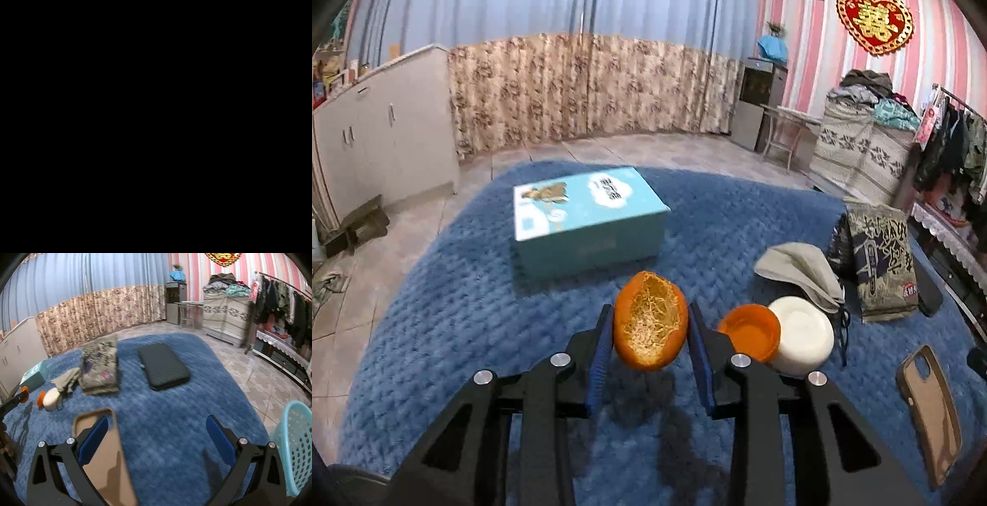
### So how far is the phone case at (105, 457) from the point at (114, 351)? Roughly is fine. Tell me briefly.
179 millimeters or so.

### closest to cam between the point at (90, 322) and the phone case at (105, 457)? Tell me briefly.
Going with the phone case at (105, 457).

### Ranking the point at (238, 413) and the point at (93, 359) by distance from the camera, which comes out farther? Answer in a sentence.
The point at (93, 359) is further.

### Where along the depth axis is the point at (114, 351), counting from the camera? Roughly is fine. Answer in a sentence.
It's 212 millimeters away.

### Is the point at (229, 400) set back farther from the camera than the point at (149, 291)? (Y/N)
N

### how far away is the point at (194, 390) from the camera in this shot
Roughly is fine. Answer in a sentence.
That's 200 millimeters.

